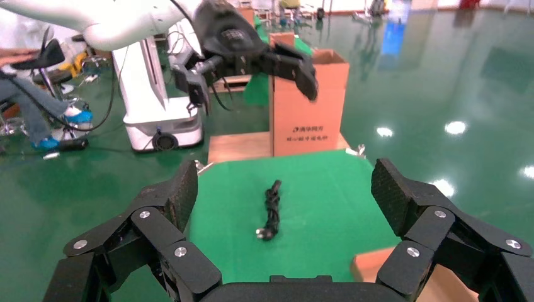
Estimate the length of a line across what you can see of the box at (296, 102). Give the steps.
Actual size ≈ 42.1 cm
Endpoints: (271, 103), (343, 102)
Size in the image = √((343 - 271)² + (103 - 102)²) = 72 px
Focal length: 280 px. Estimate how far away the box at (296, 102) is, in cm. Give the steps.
Depth = focal length · actual size / size in the image = 280 · 42.1 / 72 = 163.7 cm
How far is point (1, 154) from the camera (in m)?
2.434
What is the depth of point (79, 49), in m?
4.496
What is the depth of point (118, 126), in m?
2.800
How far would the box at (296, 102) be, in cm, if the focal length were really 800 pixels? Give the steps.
Depth = focal length · actual size / size in the image = 800 · 42.1 / 72 = 467.8 cm
